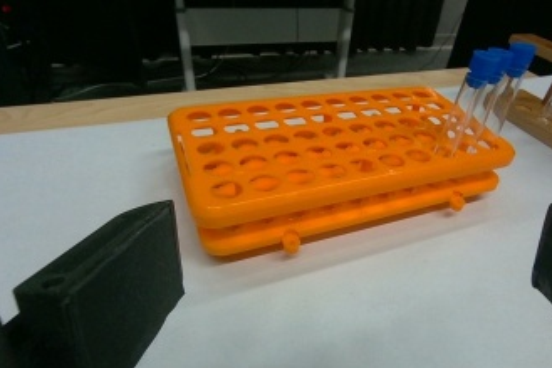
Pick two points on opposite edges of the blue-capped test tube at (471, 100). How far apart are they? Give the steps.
Actual size ~ 7.2 cm
Opposite edges: (449, 155), (491, 54)
Size in pixels = sqrt((491 - 449)**2 + (155 - 54)**2) = 109 px
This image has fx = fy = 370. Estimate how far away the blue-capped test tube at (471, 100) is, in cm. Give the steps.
Distance = focal length * actual size / size in pixels = 370 * 7.2 / 109 = 24.4 cm
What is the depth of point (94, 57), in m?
1.55
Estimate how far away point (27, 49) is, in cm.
142.2
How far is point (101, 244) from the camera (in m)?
0.07
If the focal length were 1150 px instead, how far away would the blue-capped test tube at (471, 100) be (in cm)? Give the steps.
Distance = focal length * actual size / size in pixels = 1150 * 7.2 / 109 = 76.0 cm
